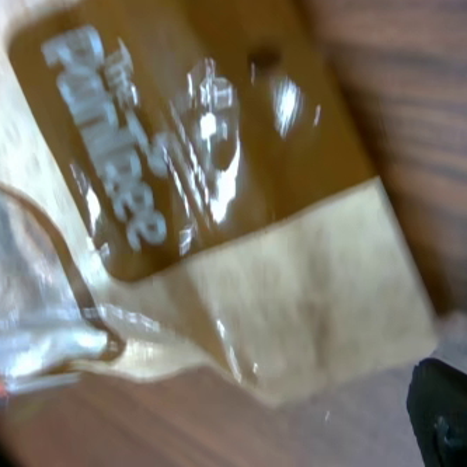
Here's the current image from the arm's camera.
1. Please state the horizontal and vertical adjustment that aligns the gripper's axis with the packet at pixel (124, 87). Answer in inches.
0.7 left / 2.0 up
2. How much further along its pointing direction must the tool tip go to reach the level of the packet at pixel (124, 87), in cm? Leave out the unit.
4.7
